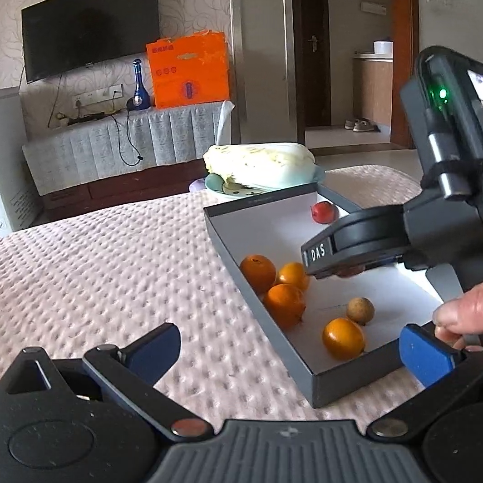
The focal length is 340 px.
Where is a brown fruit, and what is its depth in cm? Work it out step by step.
Position in the image: (360, 310)
Edge pixels: (347, 303), (373, 316)
Size in the image = √((373 − 347)² + (316 − 303)²) = 29 px
Real size ≈ 2.6 cm
Depth = focal length × real size / size in the image = 340 × 2.6 / 29 = 30.5 cm
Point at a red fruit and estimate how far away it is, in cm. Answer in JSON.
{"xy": [322, 211], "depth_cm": 46.0}
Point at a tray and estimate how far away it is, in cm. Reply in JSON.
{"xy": [272, 224], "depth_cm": 47.4}
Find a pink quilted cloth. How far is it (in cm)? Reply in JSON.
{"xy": [68, 287], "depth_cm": 36.4}
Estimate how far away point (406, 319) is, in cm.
30.1
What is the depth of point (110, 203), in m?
1.74
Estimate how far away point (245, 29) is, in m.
1.83
